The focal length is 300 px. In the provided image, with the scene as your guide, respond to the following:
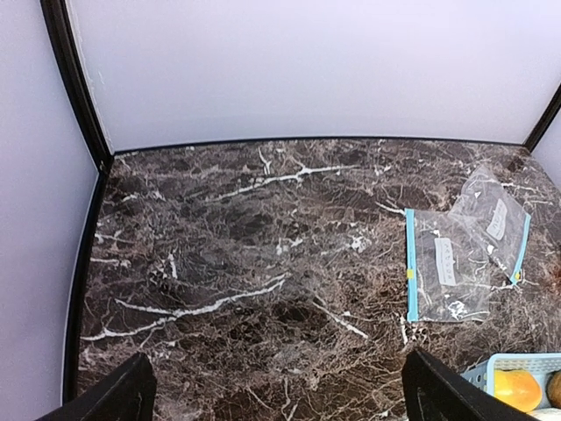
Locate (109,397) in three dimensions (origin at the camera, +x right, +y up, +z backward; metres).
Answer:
(-0.045, -0.050, -0.063)

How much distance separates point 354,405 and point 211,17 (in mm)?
569

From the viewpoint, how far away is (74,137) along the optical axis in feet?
1.450

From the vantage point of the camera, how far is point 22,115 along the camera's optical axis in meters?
0.284

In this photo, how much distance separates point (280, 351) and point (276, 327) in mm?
31

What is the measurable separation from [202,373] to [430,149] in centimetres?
61.6

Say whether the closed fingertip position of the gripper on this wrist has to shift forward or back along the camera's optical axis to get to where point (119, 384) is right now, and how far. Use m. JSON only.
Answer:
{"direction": "back", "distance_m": 0.023}

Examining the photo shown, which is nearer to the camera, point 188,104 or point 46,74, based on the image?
point 46,74

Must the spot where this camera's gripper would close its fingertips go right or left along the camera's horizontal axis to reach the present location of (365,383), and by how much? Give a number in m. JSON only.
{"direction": "right", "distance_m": 0.107}

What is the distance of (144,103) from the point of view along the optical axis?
0.488m

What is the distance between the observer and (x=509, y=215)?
0.481 m

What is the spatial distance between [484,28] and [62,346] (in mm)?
929

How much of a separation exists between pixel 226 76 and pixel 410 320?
0.478 meters

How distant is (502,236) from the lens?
442mm

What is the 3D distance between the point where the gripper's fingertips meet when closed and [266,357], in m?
0.259

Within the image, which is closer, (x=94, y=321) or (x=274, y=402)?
(x=274, y=402)

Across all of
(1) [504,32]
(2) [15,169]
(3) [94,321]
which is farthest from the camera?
(1) [504,32]

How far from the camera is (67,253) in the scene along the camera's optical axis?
37.9cm

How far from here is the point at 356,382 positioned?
30.7cm

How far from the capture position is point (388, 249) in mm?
428

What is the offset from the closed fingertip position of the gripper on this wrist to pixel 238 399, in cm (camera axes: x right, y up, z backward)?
(-4.1, -15.5, -19.8)

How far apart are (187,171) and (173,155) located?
5.2 cm

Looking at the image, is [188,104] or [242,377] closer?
[242,377]

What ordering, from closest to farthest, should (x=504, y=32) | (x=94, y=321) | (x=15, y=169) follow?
(x=15, y=169) < (x=94, y=321) < (x=504, y=32)

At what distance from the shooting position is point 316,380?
30.9 centimetres

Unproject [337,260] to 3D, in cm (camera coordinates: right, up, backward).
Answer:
(9.0, -6.8, -41.3)

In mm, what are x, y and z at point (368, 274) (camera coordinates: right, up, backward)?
(134, -87, -402)
